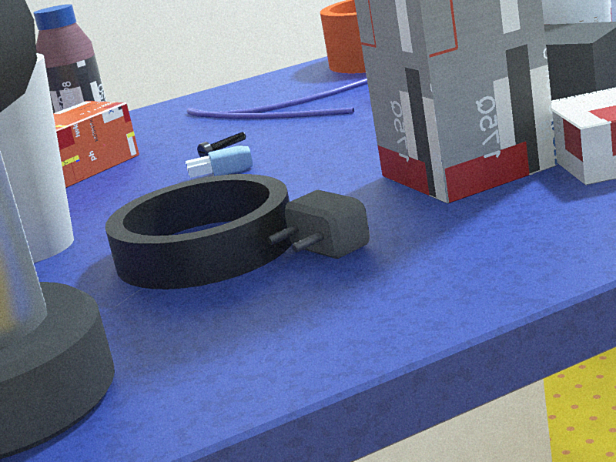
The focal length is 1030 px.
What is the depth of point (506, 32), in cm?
52.2
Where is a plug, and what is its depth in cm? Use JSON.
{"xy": [325, 224], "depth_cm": 48.4}
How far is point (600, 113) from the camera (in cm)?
52.9
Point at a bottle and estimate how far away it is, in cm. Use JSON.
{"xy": [67, 58], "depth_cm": 78.4}
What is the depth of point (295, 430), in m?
0.369
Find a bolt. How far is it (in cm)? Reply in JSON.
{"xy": [219, 145], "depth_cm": 69.4}
